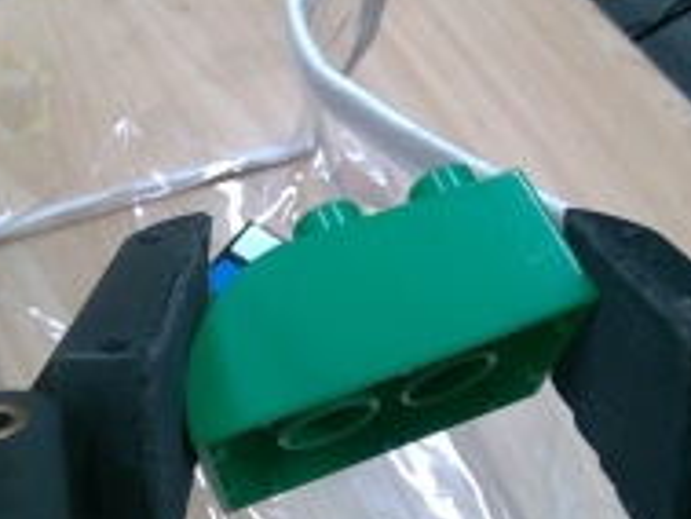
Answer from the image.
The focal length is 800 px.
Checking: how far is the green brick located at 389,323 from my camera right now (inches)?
It's 3.4 in away.
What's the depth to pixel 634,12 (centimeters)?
That's 160.2 cm.
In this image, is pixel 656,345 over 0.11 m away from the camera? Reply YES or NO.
NO
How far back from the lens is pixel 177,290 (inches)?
Estimated at 3.2 in.
